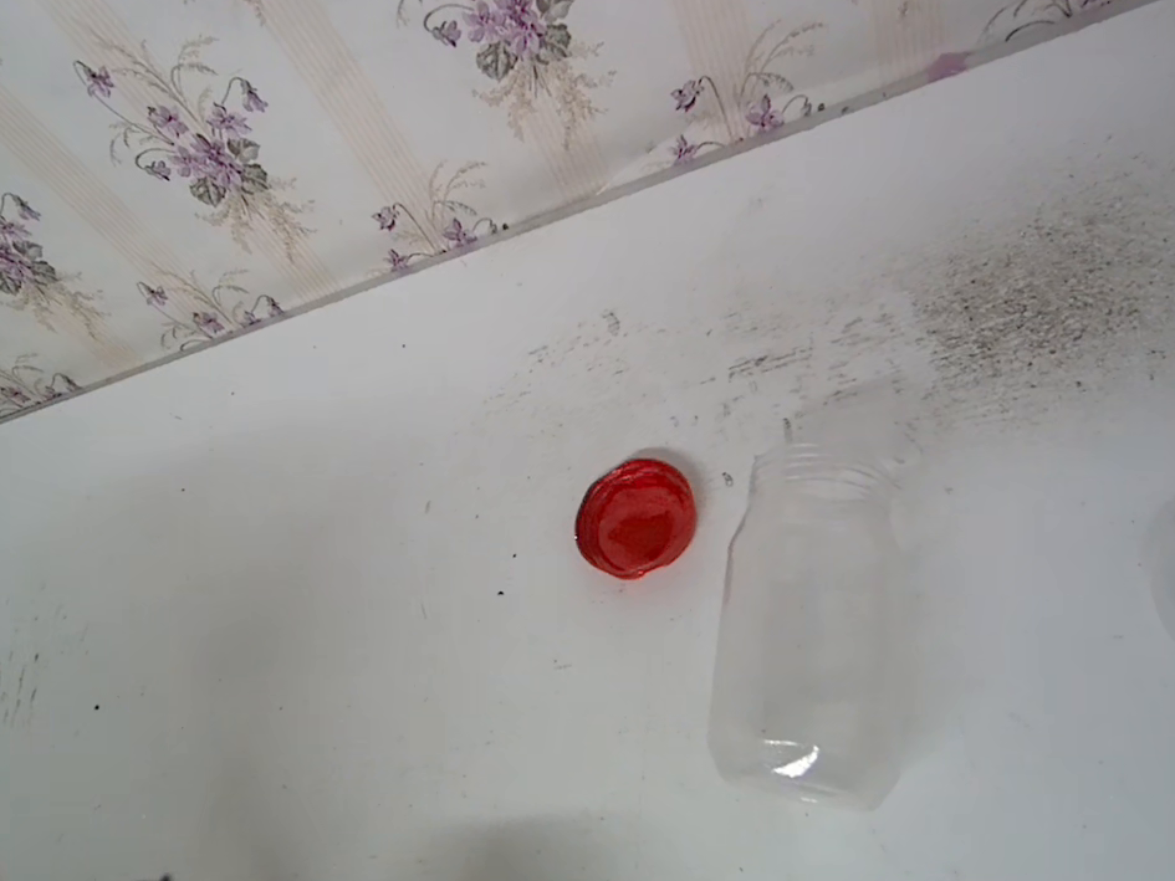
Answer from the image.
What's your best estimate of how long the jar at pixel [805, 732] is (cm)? Approximately 15.9 cm.
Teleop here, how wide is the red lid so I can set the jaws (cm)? That'd be about 6.5 cm.
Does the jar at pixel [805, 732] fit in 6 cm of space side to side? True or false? false
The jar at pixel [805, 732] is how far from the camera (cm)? I'd say 36.4 cm.
